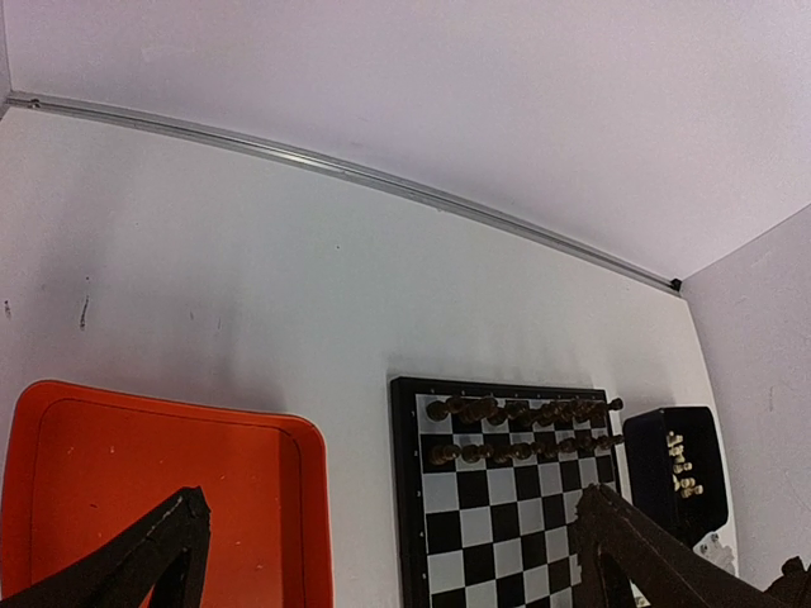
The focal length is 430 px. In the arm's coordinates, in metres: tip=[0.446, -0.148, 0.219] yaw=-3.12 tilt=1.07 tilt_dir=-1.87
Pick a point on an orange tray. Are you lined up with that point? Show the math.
Orange tray: pixel (96, 456)
Spot straight below the gripper: (237, 517)
Offset right in the picture ≈ -0.099 m
Offset up in the picture ≈ 0.022 m
Picture right, in the arm's axes = (cos(yaw), sin(yaw)) = (cos(-3.12), sin(-3.12)) = (-1.000, -0.022)
Picture up, in the arm's axes = (-sin(yaw), cos(yaw)) = (0.022, -1.000)
Move = offset right × picture right + offset up × picture up = -0.099 × (-1.000, -0.022) + 0.022 × (0.022, -1.000) = (0.099, -0.020) m
Goal = tip + move = (0.446, -0.148) + (0.099, -0.020) = (0.545, -0.168) m
Length of the move = √(0.099² + (-0.020)²) = 0.101 m
Lined up (within 0.02 m)? 0.101 ≥ 0.02, so no
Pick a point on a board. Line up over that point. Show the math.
Board: pixel (485, 531)
Spot straight below the gripper: (237, 517)
Offset right in the picture ≈ 0.194 m
Offset up in the picture ≈ -0.005 m
Picture right, in the arm's axes = (cos(yaw), sin(yaw)) = (cos(-3.12), sin(-3.12)) = (-1.000, -0.022)
Picture up, in the arm's axes = (-sin(yaw), cos(yaw)) = (0.022, -1.000)
Move = offset right × picture right + offset up × picture up = 0.194 × (-1.000, -0.022) + (-0.005) × (0.022, -1.000) = (-0.194, 0.001) m
Goal = tip + move = (0.446, -0.148) + (-0.194, 0.001) = (0.252, -0.147) m
Length of the move = √((-0.194)² + 0.001²) = 0.194 m
Already lined up (within 0.02 m)? 0.194 ≥ 0.02, so no
